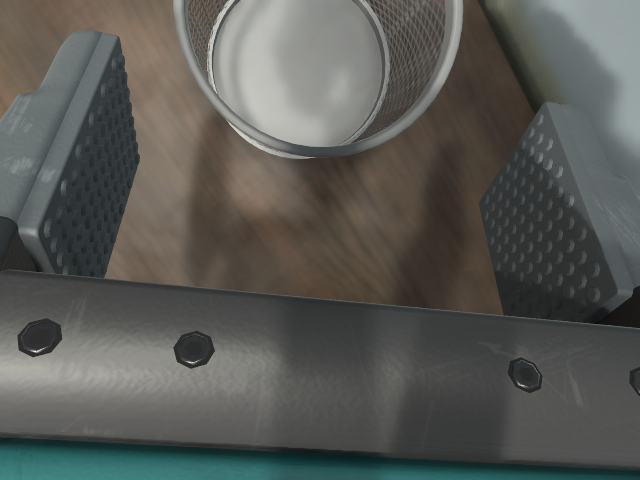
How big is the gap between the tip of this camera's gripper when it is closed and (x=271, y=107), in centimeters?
11.8

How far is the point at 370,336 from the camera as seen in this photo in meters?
0.068

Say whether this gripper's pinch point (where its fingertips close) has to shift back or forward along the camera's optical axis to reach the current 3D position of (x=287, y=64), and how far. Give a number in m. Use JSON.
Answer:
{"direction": "forward", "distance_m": 0.108}

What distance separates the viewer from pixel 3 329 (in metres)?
0.060

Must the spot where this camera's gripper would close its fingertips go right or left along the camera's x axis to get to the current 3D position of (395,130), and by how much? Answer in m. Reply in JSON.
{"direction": "right", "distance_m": 0.020}

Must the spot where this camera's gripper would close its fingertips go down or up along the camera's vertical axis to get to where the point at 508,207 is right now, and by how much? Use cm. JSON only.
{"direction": "down", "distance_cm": 1.9}

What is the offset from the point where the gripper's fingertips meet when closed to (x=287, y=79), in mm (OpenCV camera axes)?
(-17, -47, 109)

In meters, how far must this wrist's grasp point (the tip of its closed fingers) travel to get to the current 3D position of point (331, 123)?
0.117

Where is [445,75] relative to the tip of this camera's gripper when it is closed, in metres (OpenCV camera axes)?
(0.035, -0.021, 0.022)

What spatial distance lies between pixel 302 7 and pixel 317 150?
116 millimetres

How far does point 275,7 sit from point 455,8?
11.0cm

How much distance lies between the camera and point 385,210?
0.255 m

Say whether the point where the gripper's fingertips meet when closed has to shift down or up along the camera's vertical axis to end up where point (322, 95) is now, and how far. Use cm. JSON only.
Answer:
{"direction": "up", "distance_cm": 4.1}

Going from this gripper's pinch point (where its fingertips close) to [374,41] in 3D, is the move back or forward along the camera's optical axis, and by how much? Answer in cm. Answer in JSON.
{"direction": "forward", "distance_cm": 11.0}

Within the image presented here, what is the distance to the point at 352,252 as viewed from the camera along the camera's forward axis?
256 mm

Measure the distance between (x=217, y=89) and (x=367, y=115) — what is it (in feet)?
0.231

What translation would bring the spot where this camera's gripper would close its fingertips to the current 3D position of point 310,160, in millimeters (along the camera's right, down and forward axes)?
(-7, -11, 118)

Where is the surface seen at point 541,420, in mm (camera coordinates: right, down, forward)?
(28, 23, 65)

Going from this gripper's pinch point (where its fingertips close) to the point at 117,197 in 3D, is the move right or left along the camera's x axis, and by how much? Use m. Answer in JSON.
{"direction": "left", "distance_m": 0.049}

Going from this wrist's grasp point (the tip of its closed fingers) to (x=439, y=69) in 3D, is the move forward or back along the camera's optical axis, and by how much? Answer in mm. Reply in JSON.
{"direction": "forward", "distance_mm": 22}
